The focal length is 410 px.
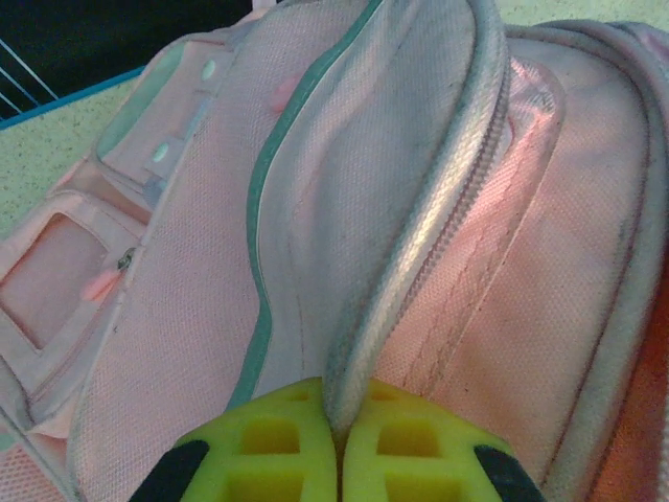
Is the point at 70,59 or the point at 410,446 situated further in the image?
the point at 70,59

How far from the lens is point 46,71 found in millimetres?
375

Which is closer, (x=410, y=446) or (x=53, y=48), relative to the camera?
(x=410, y=446)

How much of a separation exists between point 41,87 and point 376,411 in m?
0.462

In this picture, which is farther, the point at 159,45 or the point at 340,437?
the point at 159,45

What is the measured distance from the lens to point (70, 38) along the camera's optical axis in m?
0.360

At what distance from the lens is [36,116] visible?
0.387 metres

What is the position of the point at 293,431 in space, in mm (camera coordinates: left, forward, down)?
(7, 70, 31)

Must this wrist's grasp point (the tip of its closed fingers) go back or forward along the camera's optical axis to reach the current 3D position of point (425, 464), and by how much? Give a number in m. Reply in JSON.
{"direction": "back", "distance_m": 0.034}

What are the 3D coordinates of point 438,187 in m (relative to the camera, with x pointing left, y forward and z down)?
(-0.019, 0.074, -0.011)

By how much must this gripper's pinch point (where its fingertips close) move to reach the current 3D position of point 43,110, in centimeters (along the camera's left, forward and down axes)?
(28.3, 29.6, -17.0)

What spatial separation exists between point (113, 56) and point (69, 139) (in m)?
0.092

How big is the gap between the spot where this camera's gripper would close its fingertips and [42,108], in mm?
445

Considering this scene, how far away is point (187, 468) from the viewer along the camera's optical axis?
0.189 feet

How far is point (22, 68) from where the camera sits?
1.193 ft

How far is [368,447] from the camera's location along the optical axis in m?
0.063

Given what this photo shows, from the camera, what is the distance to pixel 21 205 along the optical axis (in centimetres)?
35.1

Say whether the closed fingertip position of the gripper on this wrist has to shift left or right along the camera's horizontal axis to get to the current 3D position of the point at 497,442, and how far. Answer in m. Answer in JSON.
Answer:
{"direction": "right", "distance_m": 0.025}

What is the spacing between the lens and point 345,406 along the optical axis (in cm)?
7.3

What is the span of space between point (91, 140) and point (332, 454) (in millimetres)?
403

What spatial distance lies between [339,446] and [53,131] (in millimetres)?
431

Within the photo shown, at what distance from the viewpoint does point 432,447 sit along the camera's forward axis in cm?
6.7

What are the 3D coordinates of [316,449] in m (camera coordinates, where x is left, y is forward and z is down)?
(0.003, 0.062, 0.031)

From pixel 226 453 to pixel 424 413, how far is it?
0.034 metres

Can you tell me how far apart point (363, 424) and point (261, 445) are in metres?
0.018
